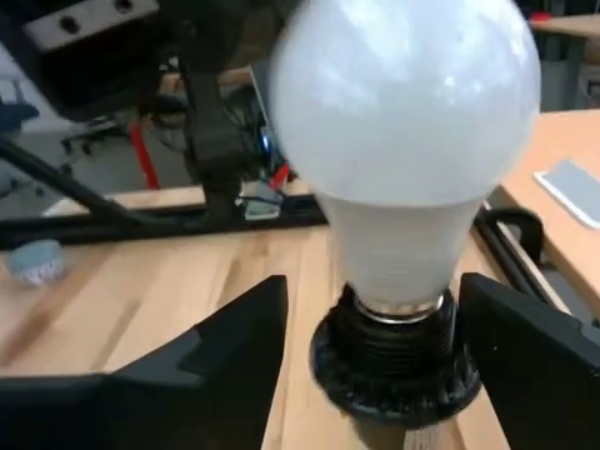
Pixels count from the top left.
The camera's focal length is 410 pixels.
Measured from the fingertips in the gripper frame, the frosted white pear-shaped lightbulb lies 0.0 cm to the right, 5.5 cm up and 1.7 cm back.
